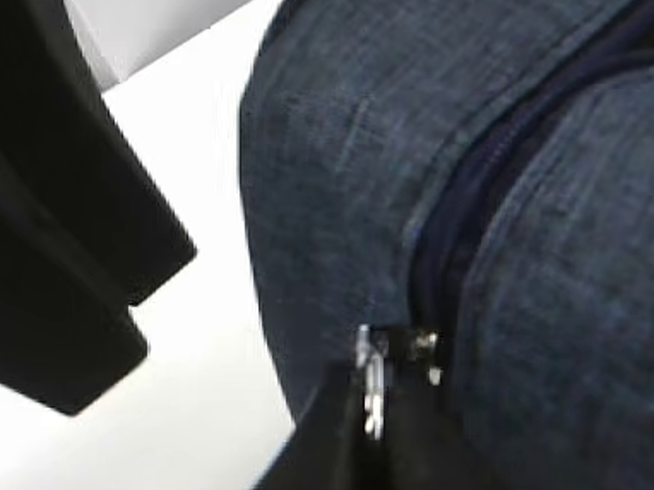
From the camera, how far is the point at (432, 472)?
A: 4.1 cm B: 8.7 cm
B

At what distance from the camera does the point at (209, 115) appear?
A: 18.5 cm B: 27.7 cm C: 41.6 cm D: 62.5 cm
D

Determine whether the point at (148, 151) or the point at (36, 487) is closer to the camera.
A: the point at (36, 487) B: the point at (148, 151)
A

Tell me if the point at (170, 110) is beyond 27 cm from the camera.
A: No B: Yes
B

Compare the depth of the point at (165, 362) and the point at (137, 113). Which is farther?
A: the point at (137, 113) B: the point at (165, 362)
A

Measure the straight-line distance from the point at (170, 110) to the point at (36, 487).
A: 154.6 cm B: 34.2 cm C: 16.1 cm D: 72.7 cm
B

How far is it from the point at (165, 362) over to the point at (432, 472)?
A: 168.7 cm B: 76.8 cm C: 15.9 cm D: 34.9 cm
D

